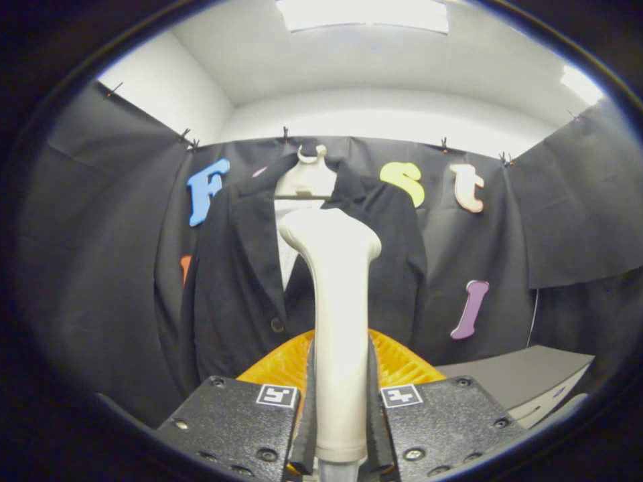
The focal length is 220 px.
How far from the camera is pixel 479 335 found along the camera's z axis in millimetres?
702

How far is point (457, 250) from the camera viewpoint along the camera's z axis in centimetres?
76.8

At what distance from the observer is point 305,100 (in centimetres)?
155.2

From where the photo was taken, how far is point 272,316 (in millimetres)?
304

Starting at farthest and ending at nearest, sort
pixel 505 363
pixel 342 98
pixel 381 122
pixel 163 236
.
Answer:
1. pixel 342 98
2. pixel 381 122
3. pixel 163 236
4. pixel 505 363

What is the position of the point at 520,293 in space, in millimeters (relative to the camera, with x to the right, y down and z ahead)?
(897, 268, 664)

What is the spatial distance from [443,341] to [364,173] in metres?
0.893

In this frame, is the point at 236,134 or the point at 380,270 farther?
the point at 236,134

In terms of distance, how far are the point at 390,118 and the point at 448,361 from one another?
65.85 inches

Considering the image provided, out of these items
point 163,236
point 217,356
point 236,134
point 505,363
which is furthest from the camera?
point 236,134

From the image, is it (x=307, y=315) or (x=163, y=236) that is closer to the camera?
(x=307, y=315)

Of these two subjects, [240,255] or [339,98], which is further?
[339,98]

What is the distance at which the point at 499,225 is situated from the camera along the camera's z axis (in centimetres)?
77.5

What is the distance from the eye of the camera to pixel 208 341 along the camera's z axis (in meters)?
0.297

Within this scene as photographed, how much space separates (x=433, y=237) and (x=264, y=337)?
0.754m

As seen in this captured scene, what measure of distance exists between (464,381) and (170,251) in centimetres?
113.5

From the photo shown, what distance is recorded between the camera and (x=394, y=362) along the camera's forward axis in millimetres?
88

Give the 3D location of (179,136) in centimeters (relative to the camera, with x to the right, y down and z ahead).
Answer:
(-88.6, -73.2, 97.0)

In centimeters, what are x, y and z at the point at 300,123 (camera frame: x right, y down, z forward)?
(-18.5, -102.4, 144.4)

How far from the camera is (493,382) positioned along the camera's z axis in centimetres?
27.8

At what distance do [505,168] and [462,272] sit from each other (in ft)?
2.518

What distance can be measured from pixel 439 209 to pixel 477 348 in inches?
29.84

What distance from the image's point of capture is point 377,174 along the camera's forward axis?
90.2 centimetres
